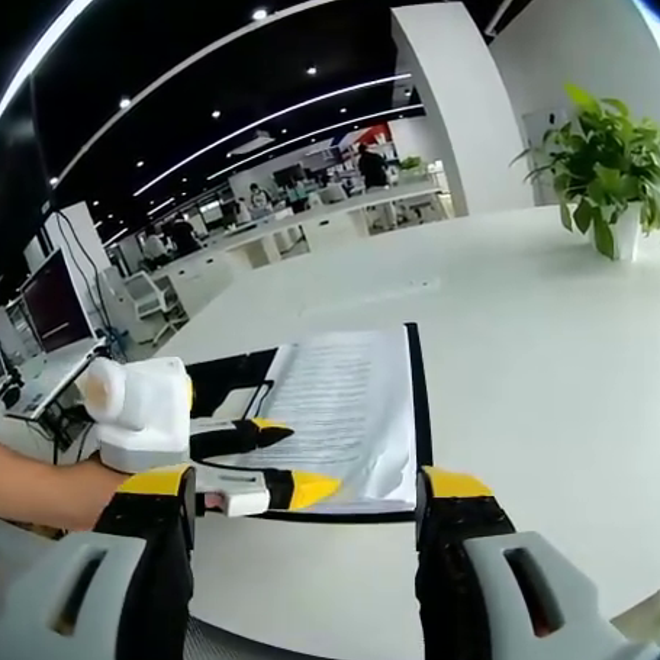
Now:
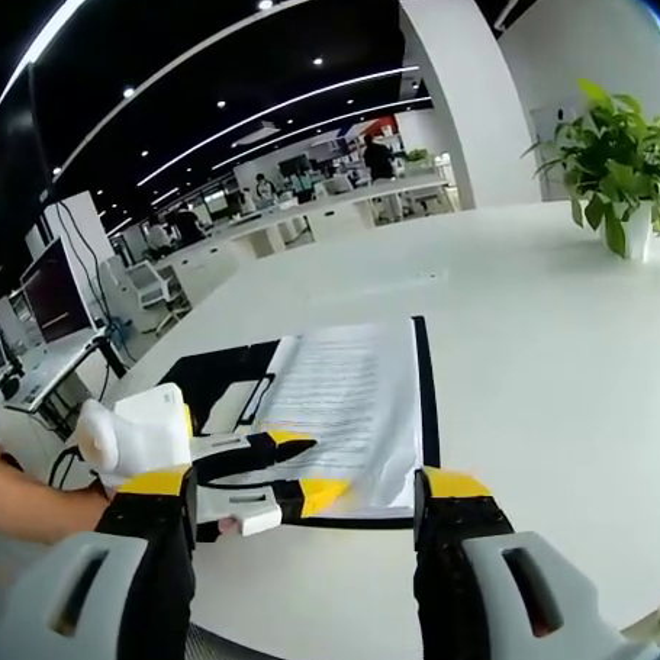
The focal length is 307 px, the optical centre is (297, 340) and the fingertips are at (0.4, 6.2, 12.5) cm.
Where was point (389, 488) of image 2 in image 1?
[383, 482]
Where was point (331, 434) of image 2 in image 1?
[326, 433]
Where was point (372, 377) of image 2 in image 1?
[365, 380]
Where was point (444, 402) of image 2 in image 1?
[437, 403]
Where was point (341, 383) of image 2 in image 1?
[335, 385]
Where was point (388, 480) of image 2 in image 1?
[382, 475]
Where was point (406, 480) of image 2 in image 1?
[403, 476]
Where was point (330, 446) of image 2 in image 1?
[325, 444]
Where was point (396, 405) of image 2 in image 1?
[389, 405]
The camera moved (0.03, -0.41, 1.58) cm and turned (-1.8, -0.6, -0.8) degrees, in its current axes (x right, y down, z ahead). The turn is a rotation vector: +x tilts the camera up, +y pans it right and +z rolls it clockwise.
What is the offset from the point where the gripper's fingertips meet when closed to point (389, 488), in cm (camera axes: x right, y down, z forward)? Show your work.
Same point in image 1: (383, 482)
Lens distortion: large, but it has little effect on this depth
With the camera's turn undone = (383, 482) rotated by (1.8, 0.6, 0.8) degrees = (383, 472)
Disparity in y = 472 - 488 = -16 px
Pixels from centre = 472 - 340 = 132 px
Depth = (focal length * move down - pixels from centre * move ahead) / disparity = (307 * (-0.41) - 132 * 1.58) / (-16) = (-125.87 - 208.56) / (-16) = -334.43 / (-16) = 20.9 cm
Right of the camera ~ 7.0 cm
Down from the camera ~ 11.4 cm
Offset = (right, down, depth) - fingertips = (7.0, 11.4, 20.9) - (0.4, 6.2, 12.5) = (6.6, 5.2, 8.4) cm
Between the fingers? no
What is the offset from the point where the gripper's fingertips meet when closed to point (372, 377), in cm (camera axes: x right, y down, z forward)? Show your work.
Same point in image 1: (365, 380)
Lens distortion: small
With the camera's turn undone = (365, 380) rotated by (1.8, 0.6, 0.8) degrees = (368, 371)
Disparity in y = 371 - 377 = -6 px, too small to triangulate
Depth ~ 35.0 cm
Right of the camera ~ 8.7 cm
Down from the camera ~ 4.4 cm
Offset = (right, down, depth) - fingertips = (8.7, 4.4, 35.0) - (0.4, 6.2, 12.5) = (8.3, -1.8, 22.5) cm
Between the fingers? no
